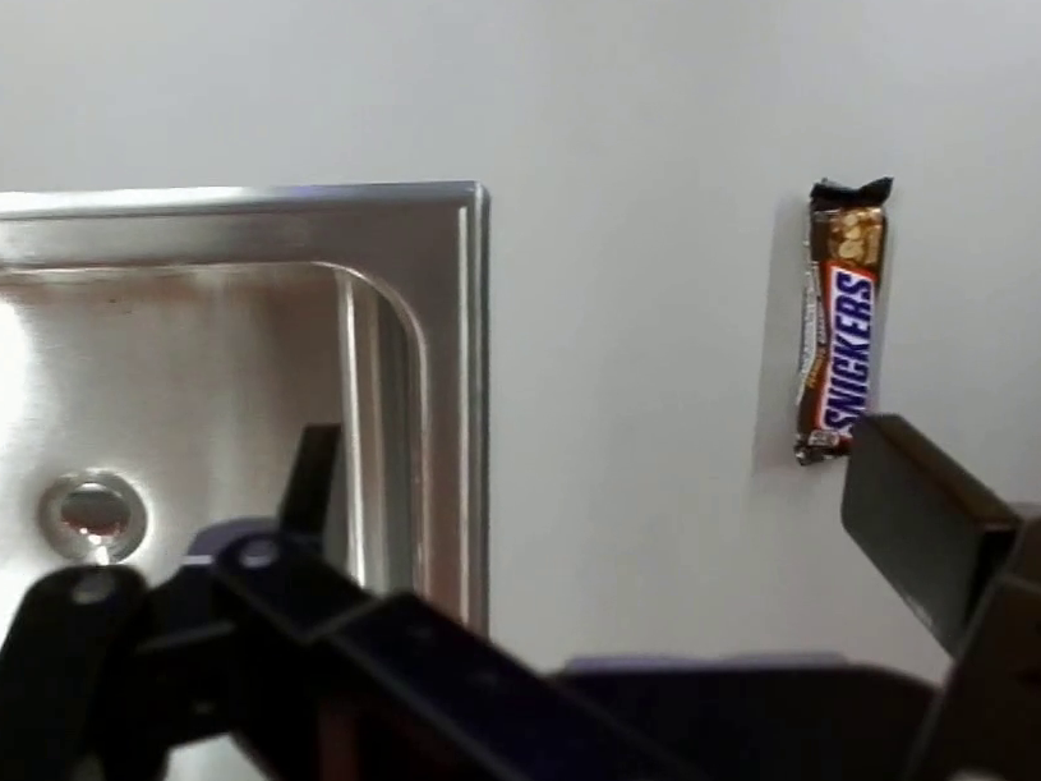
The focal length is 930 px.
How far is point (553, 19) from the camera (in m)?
0.39
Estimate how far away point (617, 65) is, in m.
0.40
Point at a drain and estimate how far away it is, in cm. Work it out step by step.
Location: (91, 509)
Opposite edges: (38, 517), (146, 517)
Size in pixels = 146 - 38 = 108 px
Real size: about 6.7 cm
Distance = focal length * real size / size in pixels = 930 * 6.7 / 108 = 57.7 cm
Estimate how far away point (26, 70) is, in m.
0.40
